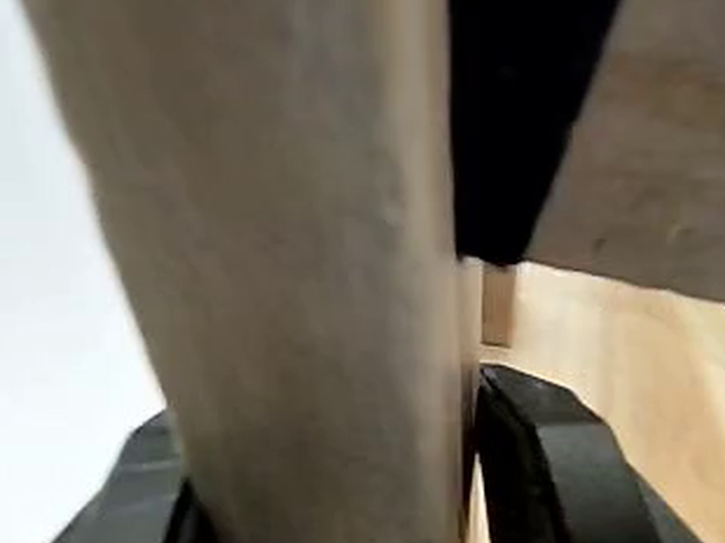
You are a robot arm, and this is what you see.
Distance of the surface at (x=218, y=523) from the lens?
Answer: 65 mm
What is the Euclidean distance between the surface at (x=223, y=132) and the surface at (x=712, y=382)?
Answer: 258 mm
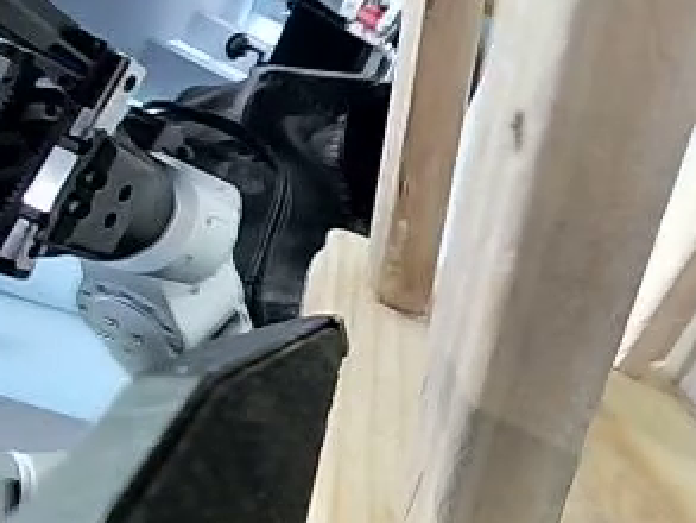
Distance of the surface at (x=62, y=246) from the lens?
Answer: 312 mm
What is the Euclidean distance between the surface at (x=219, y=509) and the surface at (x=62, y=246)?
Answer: 258 mm
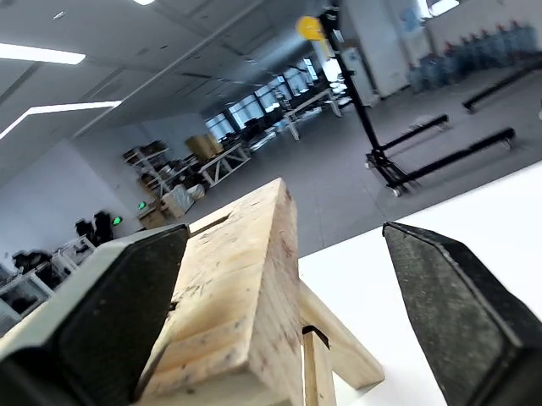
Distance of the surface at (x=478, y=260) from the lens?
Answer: 62 mm
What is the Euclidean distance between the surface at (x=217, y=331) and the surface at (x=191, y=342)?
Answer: 8 mm
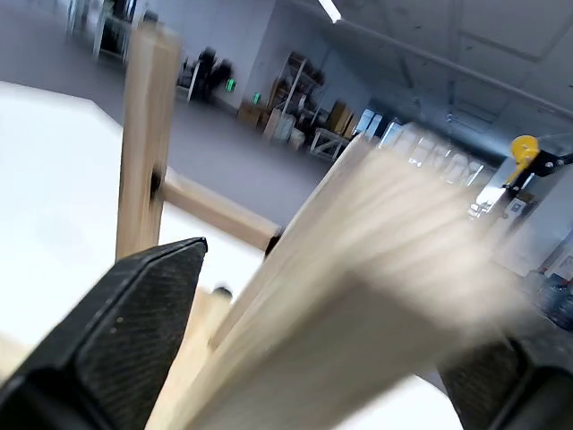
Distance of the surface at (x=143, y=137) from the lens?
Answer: 137 mm
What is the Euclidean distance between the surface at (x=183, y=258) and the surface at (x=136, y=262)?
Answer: 15 mm
